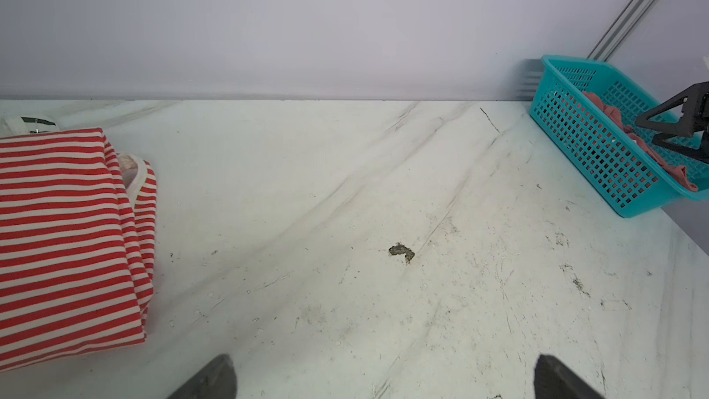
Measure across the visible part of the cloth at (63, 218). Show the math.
Real span ~ 16.4 cm
Edges: (63, 132), (63, 356)
Span in pixels = 356 - 132 = 224 px
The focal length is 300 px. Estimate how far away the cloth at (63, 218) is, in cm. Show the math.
Depth = focal length * real span / span in pixels = 300 * 16.4 / 224 = 22.0 cm
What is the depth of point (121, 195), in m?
0.259
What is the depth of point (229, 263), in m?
0.289
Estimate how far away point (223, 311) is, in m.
0.264
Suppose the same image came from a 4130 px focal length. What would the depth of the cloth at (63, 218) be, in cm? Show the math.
Depth = focal length * real span / span in pixels = 4130 * 16.4 / 224 = 302.4 cm
